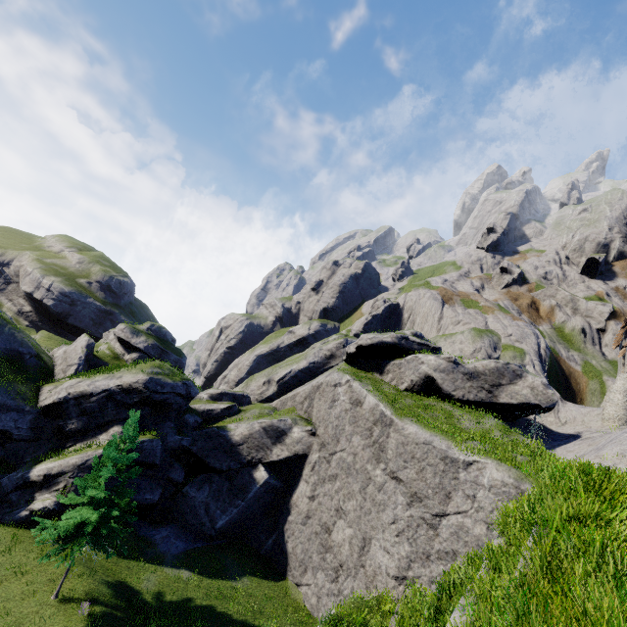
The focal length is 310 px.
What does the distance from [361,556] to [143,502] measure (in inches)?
712

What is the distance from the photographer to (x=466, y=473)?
59.0ft

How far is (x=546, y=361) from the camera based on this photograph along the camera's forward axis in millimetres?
43625

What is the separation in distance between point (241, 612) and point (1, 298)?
55107mm

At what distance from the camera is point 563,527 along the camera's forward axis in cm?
711

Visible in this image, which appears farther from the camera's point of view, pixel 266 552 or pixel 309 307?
pixel 309 307

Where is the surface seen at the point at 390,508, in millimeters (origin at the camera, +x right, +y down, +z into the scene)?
(5056, 12849, 20609)

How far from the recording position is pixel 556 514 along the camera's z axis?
704 centimetres

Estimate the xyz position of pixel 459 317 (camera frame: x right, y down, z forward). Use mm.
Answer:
(24235, 729, 51875)

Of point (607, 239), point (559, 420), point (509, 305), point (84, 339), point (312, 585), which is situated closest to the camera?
point (312, 585)

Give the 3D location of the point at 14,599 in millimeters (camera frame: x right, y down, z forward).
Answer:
(-16707, 15941, 17500)

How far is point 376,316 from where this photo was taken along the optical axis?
55750 mm

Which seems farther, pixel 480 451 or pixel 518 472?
pixel 480 451

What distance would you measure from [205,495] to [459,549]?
73.3ft

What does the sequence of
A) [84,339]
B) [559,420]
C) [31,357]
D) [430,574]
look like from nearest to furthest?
[430,574] → [31,357] → [84,339] → [559,420]

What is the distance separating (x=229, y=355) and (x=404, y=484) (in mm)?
52430

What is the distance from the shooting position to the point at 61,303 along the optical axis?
45.9m

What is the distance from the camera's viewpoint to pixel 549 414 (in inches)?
1366

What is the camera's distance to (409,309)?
5803 cm

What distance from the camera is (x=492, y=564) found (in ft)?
27.9

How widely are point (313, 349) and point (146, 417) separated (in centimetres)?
2538

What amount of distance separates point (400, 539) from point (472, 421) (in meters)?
10.6

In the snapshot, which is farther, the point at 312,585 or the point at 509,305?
the point at 509,305
